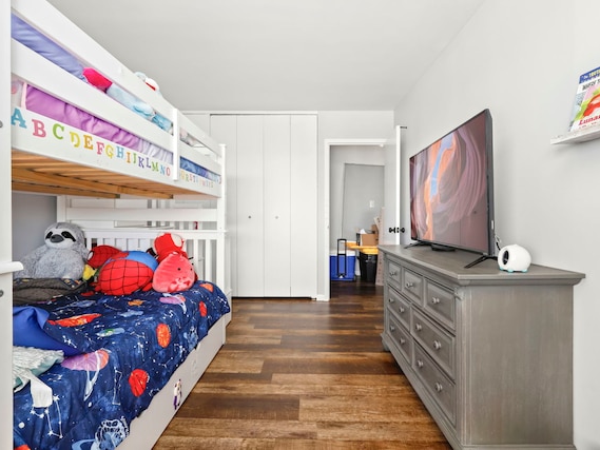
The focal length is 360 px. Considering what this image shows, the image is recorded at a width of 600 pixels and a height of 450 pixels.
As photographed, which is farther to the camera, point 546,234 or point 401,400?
point 401,400

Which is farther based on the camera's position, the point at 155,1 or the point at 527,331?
the point at 155,1

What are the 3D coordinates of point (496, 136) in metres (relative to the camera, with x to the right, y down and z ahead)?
(1.06, -0.48, 1.98)

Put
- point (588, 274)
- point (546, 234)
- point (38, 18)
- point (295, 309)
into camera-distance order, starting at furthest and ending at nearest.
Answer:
point (295, 309) > point (546, 234) > point (588, 274) > point (38, 18)

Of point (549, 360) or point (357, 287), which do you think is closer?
point (549, 360)

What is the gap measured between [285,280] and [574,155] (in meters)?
3.33

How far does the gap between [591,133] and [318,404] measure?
1.64 metres

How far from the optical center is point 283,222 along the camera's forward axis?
435 centimetres

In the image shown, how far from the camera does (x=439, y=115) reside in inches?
111

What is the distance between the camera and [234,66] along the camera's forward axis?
10.0 feet

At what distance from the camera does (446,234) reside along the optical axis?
2059 millimetres

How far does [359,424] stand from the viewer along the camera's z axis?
1.70m

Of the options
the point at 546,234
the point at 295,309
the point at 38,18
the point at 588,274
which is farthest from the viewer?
the point at 295,309

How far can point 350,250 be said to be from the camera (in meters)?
5.66

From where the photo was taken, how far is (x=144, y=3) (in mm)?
2111

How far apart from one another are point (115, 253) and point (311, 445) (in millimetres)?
1861

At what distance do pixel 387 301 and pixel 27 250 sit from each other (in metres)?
2.63

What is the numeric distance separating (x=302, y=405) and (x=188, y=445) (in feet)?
1.92

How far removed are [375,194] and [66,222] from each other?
15.0 ft

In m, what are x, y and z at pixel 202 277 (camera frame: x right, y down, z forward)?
(-0.82, 0.45, 3.06)

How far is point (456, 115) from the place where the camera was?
98.5 inches

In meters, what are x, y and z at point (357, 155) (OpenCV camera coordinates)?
(0.96, -1.15, 6.01)

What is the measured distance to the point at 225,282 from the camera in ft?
9.85
